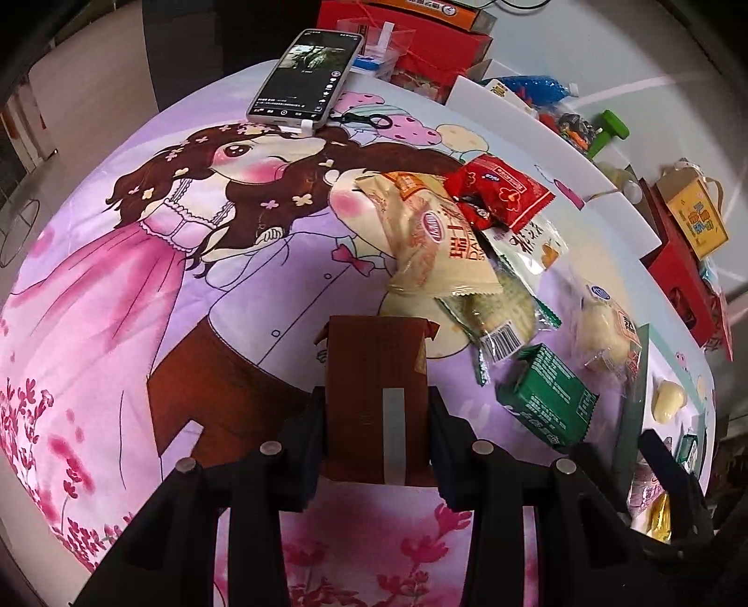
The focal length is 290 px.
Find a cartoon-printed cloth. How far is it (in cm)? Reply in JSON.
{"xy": [164, 313], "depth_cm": 13.9}
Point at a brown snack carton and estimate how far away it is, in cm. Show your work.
Pixel: (377, 386)
Edge pixels: (326, 399), (427, 401)
Size in pixels = sqrt((427 - 326)**2 + (401 - 399)**2) = 101 px
Real size ~ 3.8 cm
Depth = focal length * real size / size in pixels = 290 * 3.8 / 101 = 10.9 cm
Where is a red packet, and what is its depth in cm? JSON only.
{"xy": [513, 197], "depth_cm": 17.2}
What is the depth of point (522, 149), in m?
0.31
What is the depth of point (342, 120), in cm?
22.7
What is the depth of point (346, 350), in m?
0.11
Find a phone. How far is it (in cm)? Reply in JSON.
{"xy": [302, 89], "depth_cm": 20.1}
